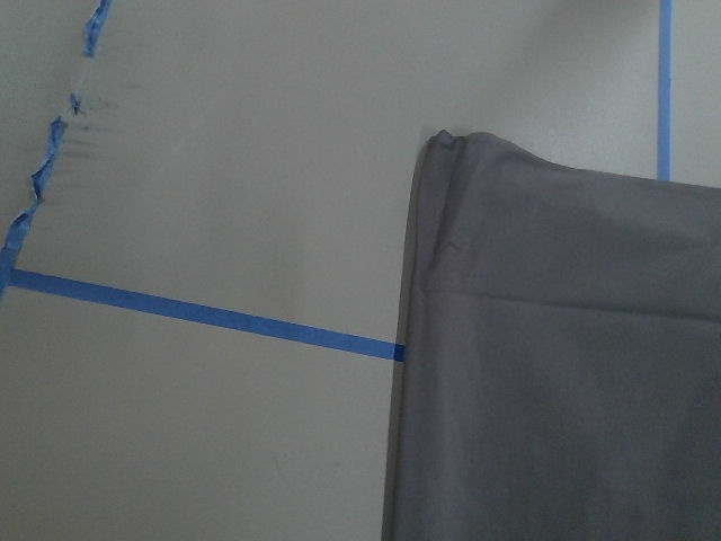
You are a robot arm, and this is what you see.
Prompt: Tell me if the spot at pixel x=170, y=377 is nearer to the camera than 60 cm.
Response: yes

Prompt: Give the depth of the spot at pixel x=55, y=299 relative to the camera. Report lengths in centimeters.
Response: approx. 29.1 cm

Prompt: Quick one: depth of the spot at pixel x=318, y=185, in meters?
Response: approx. 0.332 m

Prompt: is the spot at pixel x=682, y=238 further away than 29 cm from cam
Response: yes

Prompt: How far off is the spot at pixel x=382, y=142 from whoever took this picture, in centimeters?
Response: approx. 34.7 cm

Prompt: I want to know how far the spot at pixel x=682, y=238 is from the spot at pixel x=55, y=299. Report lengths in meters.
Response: approx. 0.402 m

